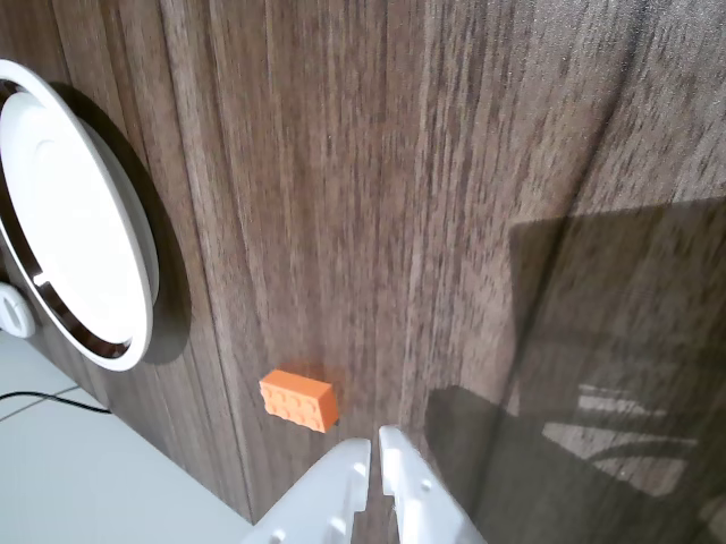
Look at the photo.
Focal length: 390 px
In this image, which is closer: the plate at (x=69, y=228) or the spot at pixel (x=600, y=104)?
spot at pixel (x=600, y=104)
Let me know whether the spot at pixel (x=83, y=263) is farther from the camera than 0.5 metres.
No.
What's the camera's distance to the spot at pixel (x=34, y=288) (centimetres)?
28.2
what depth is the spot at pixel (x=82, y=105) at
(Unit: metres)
0.204
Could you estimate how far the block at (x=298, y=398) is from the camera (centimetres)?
17.0
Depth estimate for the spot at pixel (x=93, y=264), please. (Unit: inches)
10.0
